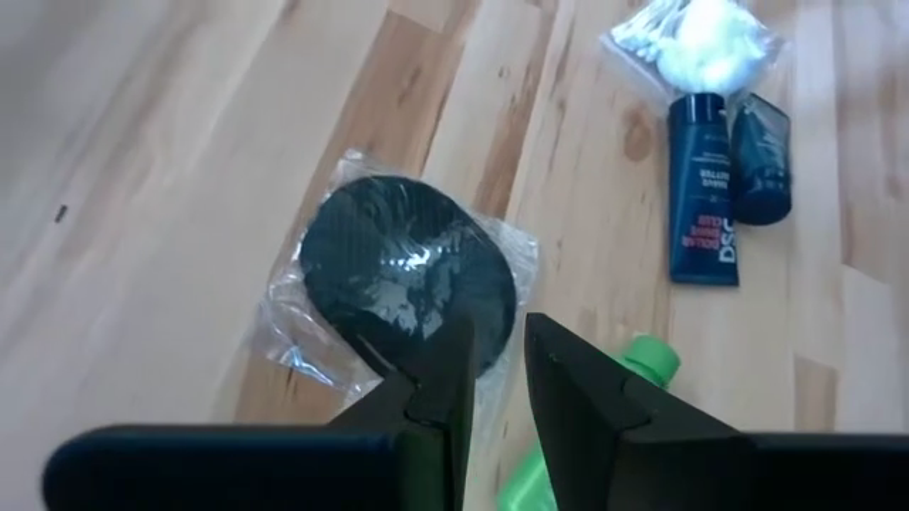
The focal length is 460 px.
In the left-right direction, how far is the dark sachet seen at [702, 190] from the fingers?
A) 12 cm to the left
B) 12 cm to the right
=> B
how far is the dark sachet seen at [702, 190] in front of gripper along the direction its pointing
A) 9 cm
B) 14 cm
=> B
